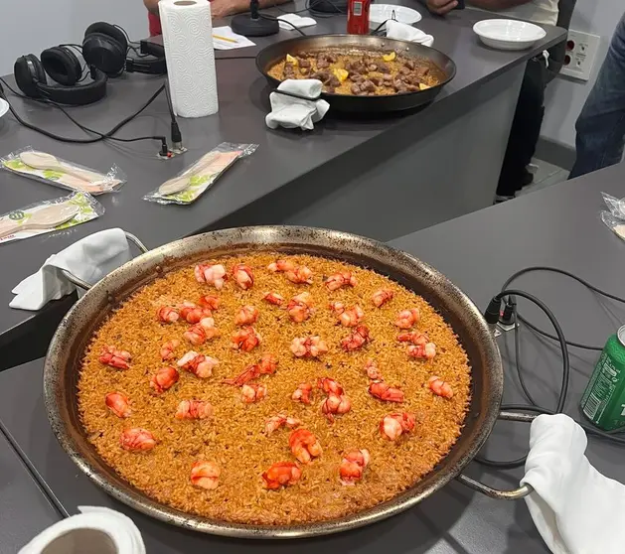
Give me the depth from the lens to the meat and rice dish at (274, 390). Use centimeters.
The camera is 111.3 cm from the meat and rice dish at (274, 390).
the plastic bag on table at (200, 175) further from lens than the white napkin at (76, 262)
yes
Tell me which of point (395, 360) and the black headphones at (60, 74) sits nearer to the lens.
Point (395, 360) is closer.
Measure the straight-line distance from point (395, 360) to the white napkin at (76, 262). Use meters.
0.446 m or so.
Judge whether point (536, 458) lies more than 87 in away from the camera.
no
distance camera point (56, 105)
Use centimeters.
169.9 cm, roughly.
